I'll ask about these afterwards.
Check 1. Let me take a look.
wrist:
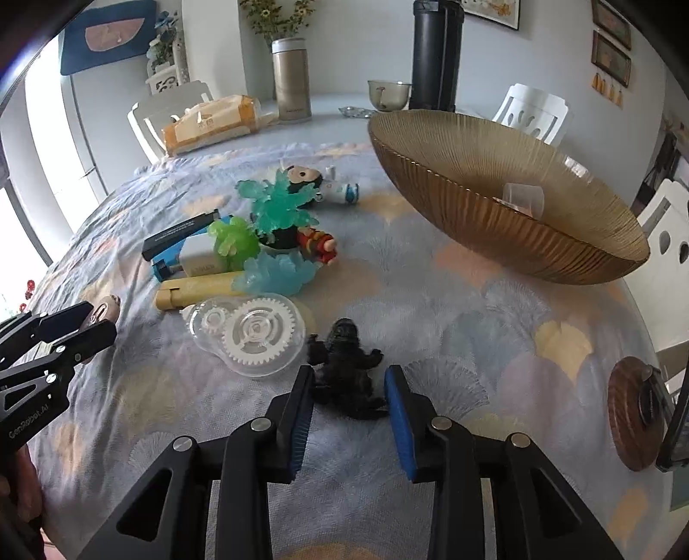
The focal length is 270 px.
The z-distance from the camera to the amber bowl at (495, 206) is 9.9 cm.
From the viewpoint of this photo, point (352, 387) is 11.4 cm away.
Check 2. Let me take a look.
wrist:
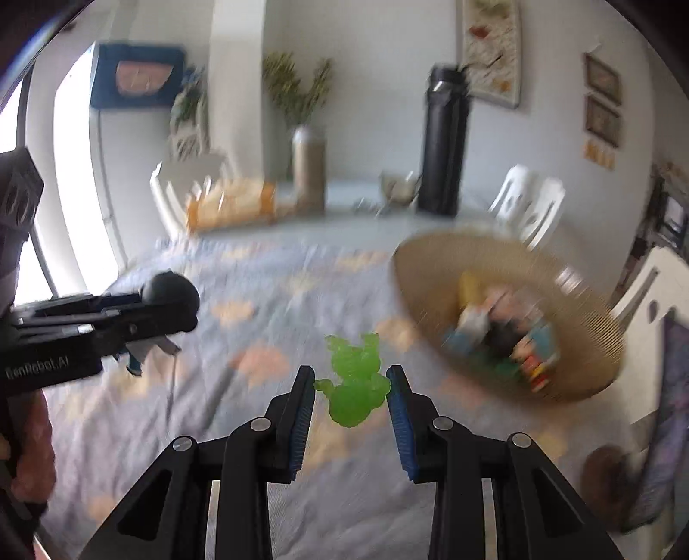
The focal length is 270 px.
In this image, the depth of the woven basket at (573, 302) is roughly 23.5 cm.
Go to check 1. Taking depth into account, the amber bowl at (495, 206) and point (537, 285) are 10.5 cm apart.
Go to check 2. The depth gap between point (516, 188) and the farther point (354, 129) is 15.8 cm.
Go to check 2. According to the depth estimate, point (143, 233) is 88.0 cm from the camera.
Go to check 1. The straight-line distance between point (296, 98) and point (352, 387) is 54.3 cm.
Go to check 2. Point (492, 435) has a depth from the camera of 17.2 cm.
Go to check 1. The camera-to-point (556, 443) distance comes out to 9.6 cm.
